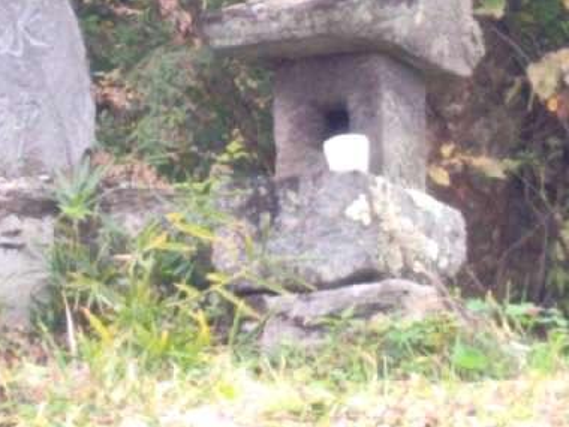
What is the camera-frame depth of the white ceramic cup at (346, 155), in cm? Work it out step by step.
Opposite edges: (322, 152), (370, 152)
Physical size parallel to the image plane ≈ 14.8 cm
Size in the image = 370 − 322 = 48 px
Focal length ≈ 3520 px
Distance from the camera = focal length × physical size / size in the image = 3520 × 14.8 / 48 = 1085.3 cm
